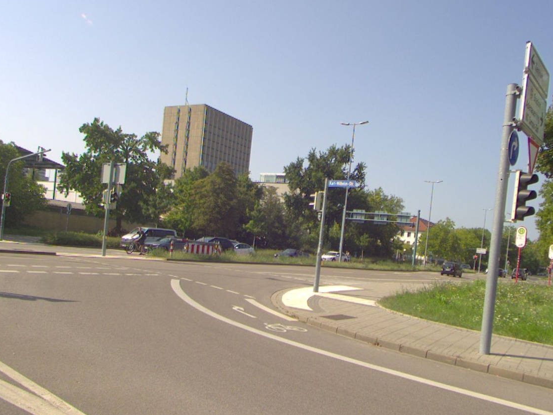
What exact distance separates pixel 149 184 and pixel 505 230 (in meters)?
44.3

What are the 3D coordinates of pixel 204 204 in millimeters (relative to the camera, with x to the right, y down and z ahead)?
(-9683, -315, 65935)

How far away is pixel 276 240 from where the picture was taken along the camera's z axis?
75.5m

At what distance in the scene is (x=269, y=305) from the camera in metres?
12.3

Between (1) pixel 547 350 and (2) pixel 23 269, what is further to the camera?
(2) pixel 23 269

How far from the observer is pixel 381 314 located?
12058mm

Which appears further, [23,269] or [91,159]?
[91,159]

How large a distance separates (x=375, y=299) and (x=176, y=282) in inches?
237

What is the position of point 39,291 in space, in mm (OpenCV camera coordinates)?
(-4935, 1689, 10026)

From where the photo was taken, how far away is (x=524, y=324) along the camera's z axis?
11.2 meters

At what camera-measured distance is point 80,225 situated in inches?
2318

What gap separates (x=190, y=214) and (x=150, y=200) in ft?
57.8

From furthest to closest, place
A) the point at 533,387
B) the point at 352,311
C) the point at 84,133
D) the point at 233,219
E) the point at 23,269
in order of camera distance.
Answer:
1. the point at 233,219
2. the point at 84,133
3. the point at 23,269
4. the point at 352,311
5. the point at 533,387

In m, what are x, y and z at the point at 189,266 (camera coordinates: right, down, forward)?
(-3.92, 2.57, 21.80)

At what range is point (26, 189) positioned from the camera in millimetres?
42387

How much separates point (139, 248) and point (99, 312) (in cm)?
2446

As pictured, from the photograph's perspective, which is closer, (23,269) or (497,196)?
(497,196)

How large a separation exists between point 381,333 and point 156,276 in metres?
8.08

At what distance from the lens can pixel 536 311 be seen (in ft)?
45.1

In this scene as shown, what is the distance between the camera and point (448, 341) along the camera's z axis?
948cm

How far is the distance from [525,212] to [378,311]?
5.15 metres

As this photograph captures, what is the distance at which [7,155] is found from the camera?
36189 millimetres

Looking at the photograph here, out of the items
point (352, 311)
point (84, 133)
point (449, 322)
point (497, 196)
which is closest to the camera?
point (497, 196)
